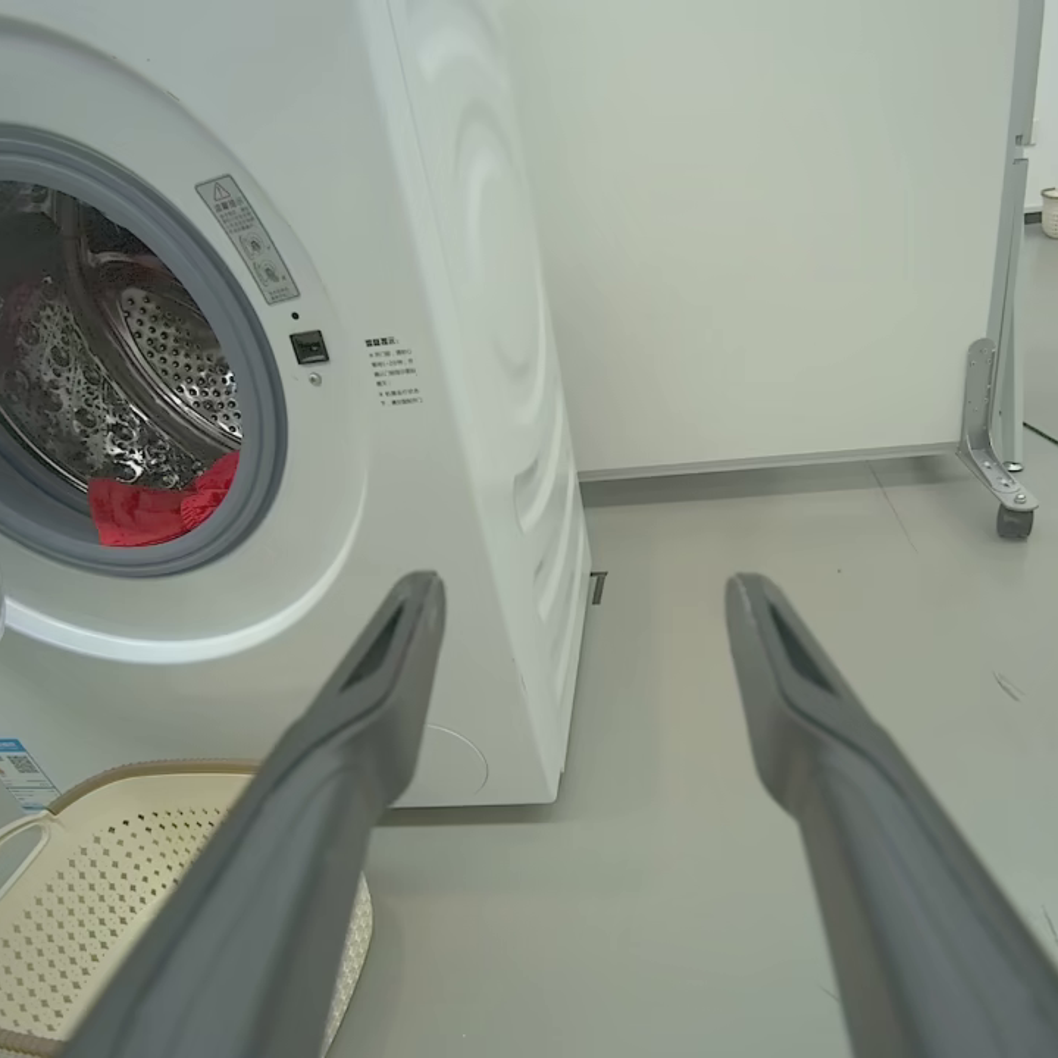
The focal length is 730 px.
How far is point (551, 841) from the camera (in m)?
0.617
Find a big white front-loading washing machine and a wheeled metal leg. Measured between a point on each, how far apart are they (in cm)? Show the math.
Big white front-loading washing machine: at (155, 210), depth ~ 42.5 cm
Wheeled metal leg: at (1017, 501), depth ~ 87.2 cm
Gap across the image ~ 81.2 cm
Depth gap = 87.2 - 42.5 = 44.7 cm
Distance = sqrt(gap across the image**2 + depth gap**2) = sqrt(81.2**2 + 44.7**2) = 92.7 cm
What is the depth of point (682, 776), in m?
0.657
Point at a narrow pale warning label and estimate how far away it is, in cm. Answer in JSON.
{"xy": [221, 193], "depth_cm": 41.4}
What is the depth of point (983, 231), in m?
0.867
